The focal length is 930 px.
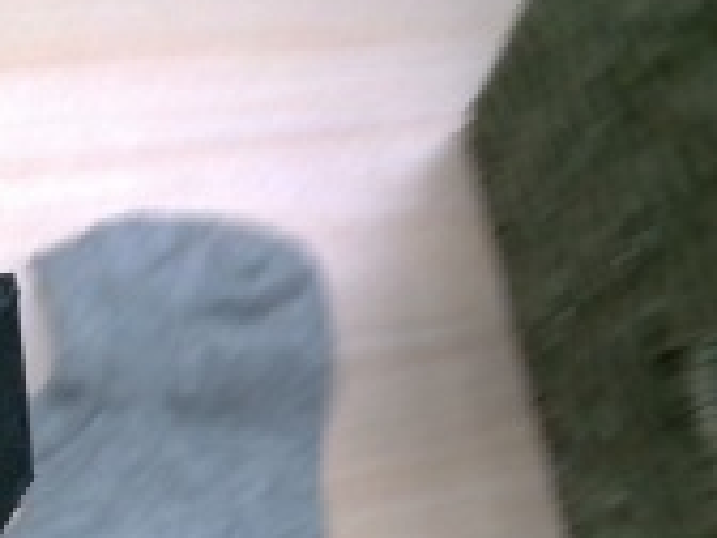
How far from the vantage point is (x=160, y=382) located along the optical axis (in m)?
0.22

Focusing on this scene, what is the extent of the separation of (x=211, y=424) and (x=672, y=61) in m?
0.13

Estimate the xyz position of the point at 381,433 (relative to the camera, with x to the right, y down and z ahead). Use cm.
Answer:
(0.6, 4.1, 23.1)

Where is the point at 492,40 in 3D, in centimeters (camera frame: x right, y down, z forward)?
(3.9, -6.7, 27.7)

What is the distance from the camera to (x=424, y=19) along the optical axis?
0.28m

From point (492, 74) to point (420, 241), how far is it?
0.05m

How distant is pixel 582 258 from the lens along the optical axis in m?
0.21

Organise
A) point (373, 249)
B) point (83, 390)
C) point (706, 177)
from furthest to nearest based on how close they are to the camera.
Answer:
point (373, 249)
point (83, 390)
point (706, 177)

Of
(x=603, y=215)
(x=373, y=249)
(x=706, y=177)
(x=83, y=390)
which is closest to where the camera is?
(x=706, y=177)

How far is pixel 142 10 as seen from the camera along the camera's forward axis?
0.26 metres

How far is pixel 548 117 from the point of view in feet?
0.70

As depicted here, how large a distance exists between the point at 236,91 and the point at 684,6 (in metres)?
0.13

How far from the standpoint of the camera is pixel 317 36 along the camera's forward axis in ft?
0.88

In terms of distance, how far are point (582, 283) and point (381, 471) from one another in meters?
0.07

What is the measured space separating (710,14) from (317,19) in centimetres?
13.8

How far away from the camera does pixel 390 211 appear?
0.828 feet

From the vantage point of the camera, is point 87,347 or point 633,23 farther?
point 87,347

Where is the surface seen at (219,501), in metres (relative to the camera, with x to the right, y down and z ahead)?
(-0.033, 0.055, 0.216)

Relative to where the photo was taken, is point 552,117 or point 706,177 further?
point 552,117

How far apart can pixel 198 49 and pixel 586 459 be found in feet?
0.49

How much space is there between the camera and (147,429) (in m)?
0.22

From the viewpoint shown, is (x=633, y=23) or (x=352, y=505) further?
(x=352, y=505)

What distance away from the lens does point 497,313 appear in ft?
0.81
